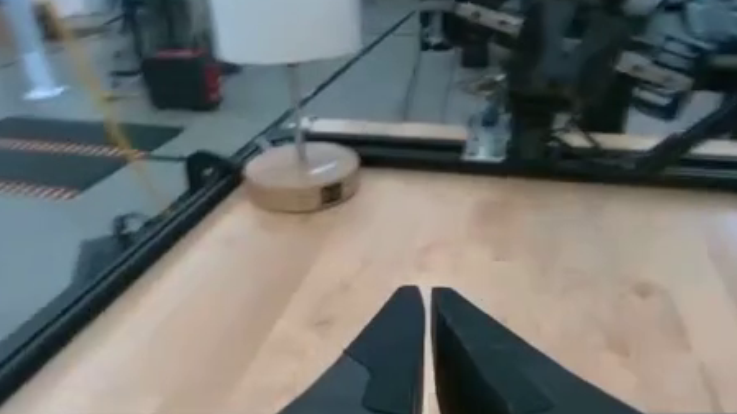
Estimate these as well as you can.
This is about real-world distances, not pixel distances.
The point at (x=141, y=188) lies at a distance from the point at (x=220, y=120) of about 42.1 inches.
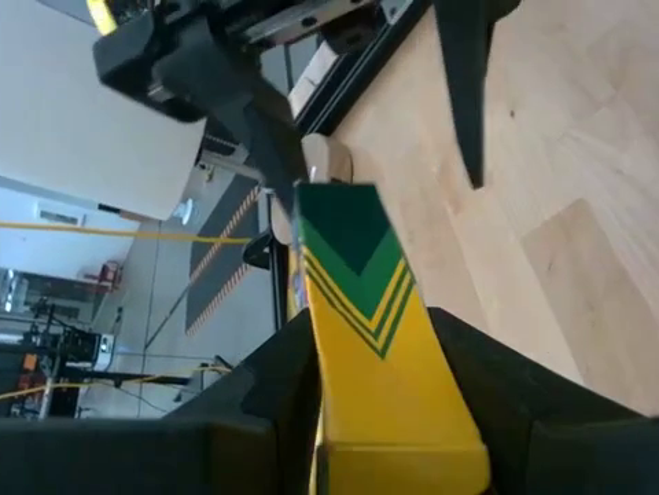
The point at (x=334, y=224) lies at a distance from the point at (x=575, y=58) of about 10.4 inches.
